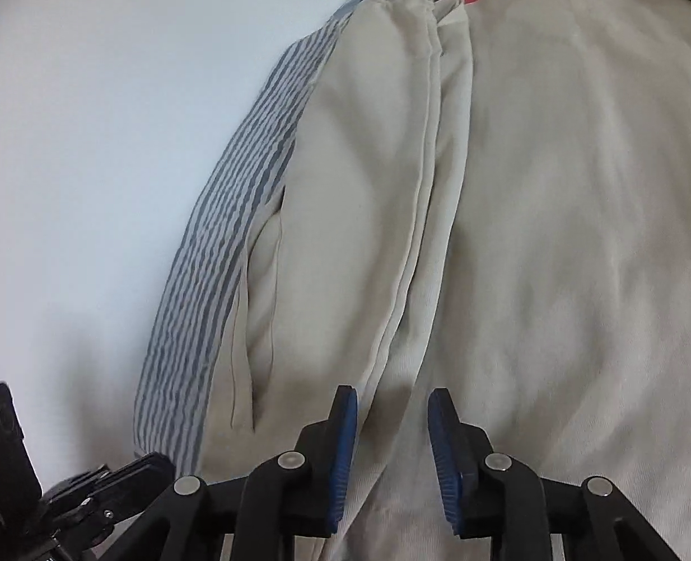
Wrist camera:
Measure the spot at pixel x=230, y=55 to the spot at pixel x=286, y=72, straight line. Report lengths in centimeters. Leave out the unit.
14.1
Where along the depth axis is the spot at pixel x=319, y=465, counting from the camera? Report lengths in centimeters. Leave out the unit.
7.4
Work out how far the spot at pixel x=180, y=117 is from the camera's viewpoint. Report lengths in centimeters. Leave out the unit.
49.2
